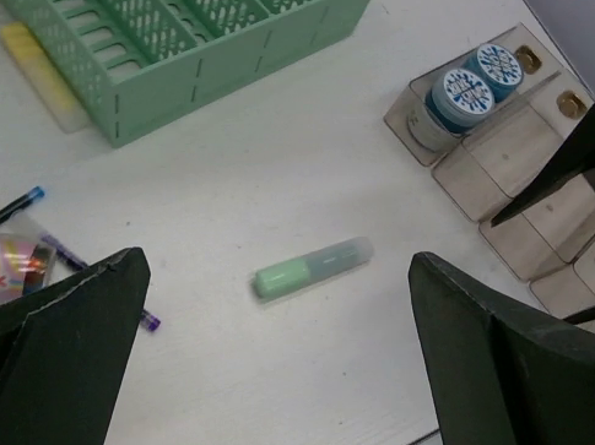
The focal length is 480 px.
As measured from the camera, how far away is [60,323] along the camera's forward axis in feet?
0.322

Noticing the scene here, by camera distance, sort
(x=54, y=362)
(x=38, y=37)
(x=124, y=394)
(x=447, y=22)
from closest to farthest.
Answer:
(x=54, y=362) < (x=124, y=394) < (x=38, y=37) < (x=447, y=22)

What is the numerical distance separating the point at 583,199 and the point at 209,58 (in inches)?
18.77

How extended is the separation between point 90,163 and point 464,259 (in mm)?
369

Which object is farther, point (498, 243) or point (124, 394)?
point (498, 243)

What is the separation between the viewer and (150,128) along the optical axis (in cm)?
43.2

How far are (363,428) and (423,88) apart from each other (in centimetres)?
33.5

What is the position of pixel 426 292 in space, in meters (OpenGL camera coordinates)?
(0.035, -0.019, -0.132)

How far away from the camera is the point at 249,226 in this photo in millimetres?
433

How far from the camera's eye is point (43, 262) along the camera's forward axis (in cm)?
32.7

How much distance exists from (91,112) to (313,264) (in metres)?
0.236

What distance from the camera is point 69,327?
102 mm

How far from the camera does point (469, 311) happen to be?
0.327 feet

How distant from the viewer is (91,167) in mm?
408

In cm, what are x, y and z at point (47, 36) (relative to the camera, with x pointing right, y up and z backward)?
(-21.7, 16.2, -40.8)

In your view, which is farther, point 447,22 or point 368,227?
point 447,22

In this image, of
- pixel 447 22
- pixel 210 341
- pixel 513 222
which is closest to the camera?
pixel 210 341

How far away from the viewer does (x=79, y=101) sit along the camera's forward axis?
424mm

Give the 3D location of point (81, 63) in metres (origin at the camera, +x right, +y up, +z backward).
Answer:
(-0.176, 0.130, -0.385)

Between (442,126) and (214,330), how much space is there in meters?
0.312

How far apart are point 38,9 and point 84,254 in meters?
0.208

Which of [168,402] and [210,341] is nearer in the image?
[168,402]

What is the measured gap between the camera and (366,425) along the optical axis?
0.392 m
